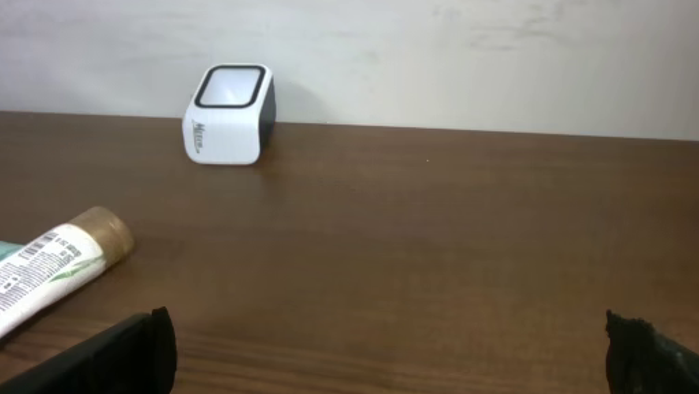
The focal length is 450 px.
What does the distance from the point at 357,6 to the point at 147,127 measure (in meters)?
0.346

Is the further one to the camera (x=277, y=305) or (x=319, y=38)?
(x=319, y=38)

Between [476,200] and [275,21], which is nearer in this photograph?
[476,200]

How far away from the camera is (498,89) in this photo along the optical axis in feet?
1.887

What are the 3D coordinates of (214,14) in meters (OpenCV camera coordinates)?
(-0.179, -0.244, 0.593)

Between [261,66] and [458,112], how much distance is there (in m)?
0.271

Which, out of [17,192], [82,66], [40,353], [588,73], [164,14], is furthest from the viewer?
[82,66]

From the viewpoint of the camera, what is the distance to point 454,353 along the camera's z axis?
0.296 metres

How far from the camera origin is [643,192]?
458 millimetres

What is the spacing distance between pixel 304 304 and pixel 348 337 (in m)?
0.047

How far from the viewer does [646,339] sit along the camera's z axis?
7.9cm

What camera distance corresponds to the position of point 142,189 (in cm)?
50.1

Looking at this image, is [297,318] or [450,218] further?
[450,218]

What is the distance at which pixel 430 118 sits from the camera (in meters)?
0.613

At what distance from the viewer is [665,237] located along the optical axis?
39.2cm

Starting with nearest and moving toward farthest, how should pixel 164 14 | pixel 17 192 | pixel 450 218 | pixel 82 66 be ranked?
pixel 450 218 → pixel 17 192 → pixel 164 14 → pixel 82 66

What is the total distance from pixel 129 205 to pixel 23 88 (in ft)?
1.296

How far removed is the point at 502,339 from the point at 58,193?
475 mm

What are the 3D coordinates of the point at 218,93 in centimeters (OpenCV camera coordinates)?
(-15.8, -12.5, 54.4)

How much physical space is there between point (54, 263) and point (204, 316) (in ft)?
0.370

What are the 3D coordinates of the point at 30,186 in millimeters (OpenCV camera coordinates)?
(-354, -12, 516)

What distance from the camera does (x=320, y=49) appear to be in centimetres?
59.2

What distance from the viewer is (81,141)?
61.6cm
